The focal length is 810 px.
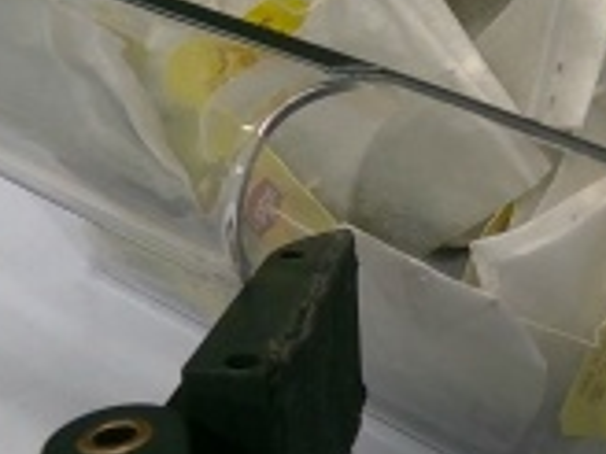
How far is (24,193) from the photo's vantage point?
0.230 metres

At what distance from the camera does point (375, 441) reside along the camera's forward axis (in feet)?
0.535

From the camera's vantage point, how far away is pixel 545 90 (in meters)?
0.105

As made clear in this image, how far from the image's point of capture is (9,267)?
214 mm

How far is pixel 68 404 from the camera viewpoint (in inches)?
7.25

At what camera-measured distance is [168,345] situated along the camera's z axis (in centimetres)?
18.8
